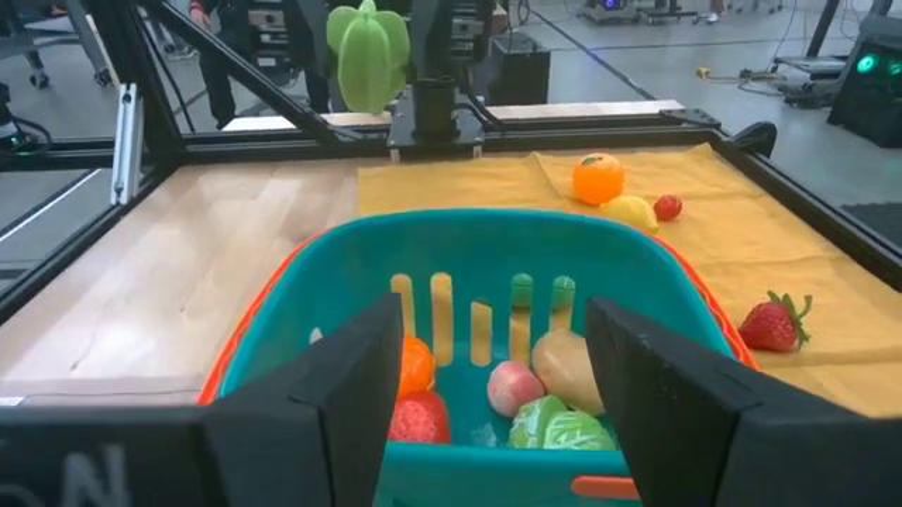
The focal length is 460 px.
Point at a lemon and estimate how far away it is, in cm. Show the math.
Pixel: (627, 211)
Edge pixels: (608, 202), (657, 219)
Size in the image = √((657 − 608)² + (219 − 202)²) = 52 px
Real size ≈ 4.5 cm
Distance = focal length × real size ÷ size in the image = 460 × 4.5 ÷ 52 = 39.8 cm
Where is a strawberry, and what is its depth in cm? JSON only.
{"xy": [771, 323], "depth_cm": 31.3}
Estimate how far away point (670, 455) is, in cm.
7.5
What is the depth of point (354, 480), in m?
0.08
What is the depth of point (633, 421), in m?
0.09
